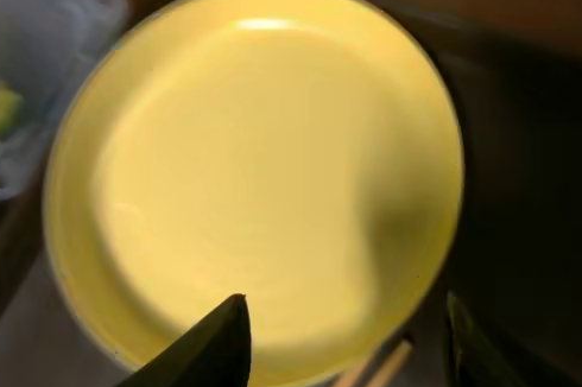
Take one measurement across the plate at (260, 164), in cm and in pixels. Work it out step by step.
True size ≈ 18.6 cm
Opposite edges: (55, 138), (455, 229)
Size in the image = √((455 - 55)² + (229 - 138)²) = 410 px
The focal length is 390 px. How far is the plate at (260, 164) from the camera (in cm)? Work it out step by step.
Distance from the camera = focal length · true size / size in the image = 390 · 18.6 / 410 = 17.7 cm
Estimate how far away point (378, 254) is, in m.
0.166
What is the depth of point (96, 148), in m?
0.187
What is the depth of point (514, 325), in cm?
15.6
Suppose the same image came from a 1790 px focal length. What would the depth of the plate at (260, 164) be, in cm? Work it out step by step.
Distance from the camera = focal length · true size / size in the image = 1790 · 18.6 / 410 = 81.2 cm
